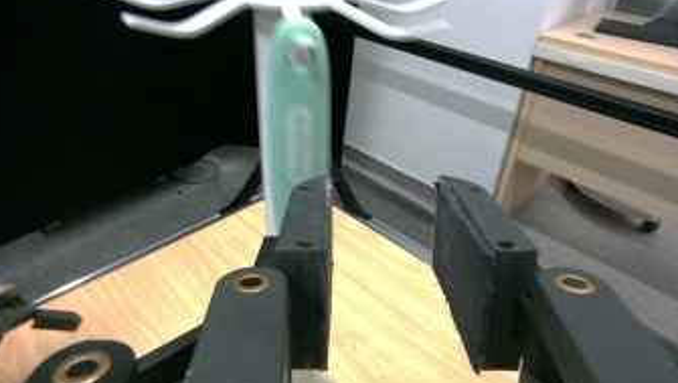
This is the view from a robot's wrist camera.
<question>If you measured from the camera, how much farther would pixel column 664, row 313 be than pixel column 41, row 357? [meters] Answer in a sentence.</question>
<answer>Taking pixel column 41, row 357 as the reference, pixel column 664, row 313 is farther away by 0.88 meters.</answer>
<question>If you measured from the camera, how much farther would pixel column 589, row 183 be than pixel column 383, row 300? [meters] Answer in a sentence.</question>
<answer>Taking pixel column 383, row 300 as the reference, pixel column 589, row 183 is farther away by 0.77 meters.</answer>
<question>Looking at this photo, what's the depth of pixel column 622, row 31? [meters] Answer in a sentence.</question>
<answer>The distance from the camera to pixel column 622, row 31 is 1.30 meters.</answer>
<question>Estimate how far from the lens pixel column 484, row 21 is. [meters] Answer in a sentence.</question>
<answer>Measured from the camera, pixel column 484, row 21 is 1.35 meters away.</answer>
